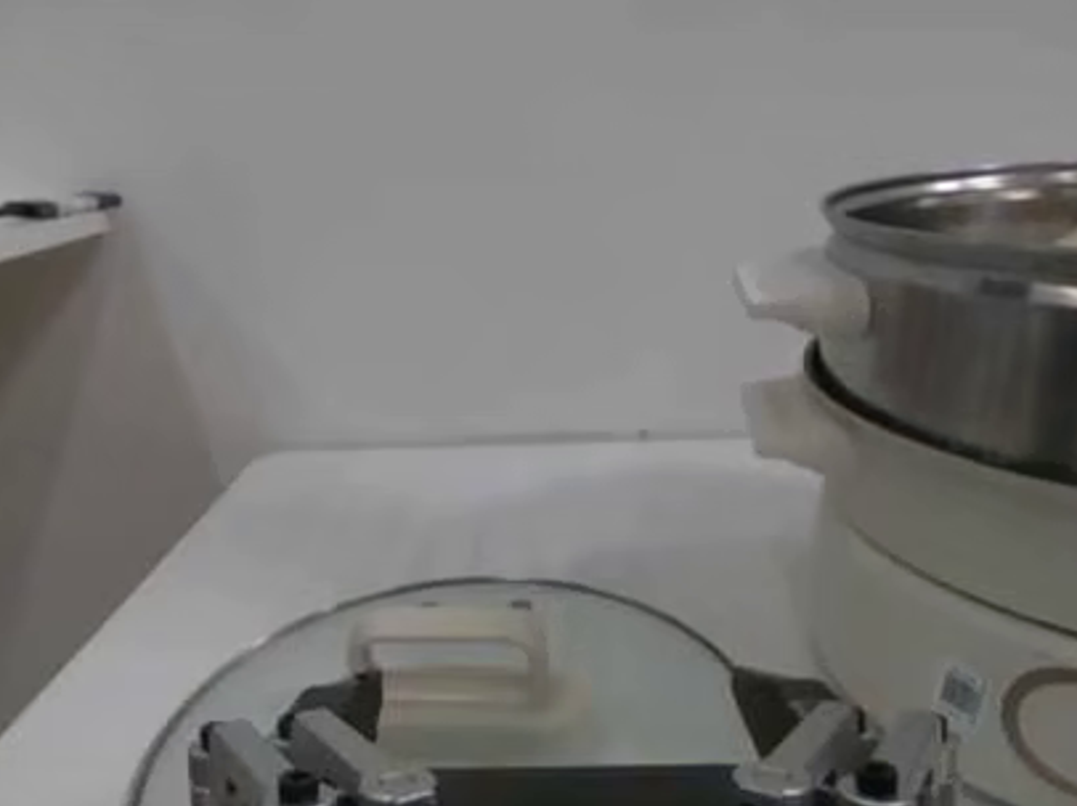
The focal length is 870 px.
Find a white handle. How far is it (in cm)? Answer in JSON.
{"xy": [799, 290], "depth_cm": 34.4}
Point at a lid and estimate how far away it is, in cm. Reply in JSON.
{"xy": [545, 674], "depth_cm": 37.3}
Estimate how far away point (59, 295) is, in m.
0.713
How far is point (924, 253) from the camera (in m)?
0.297
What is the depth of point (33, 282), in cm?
71.0
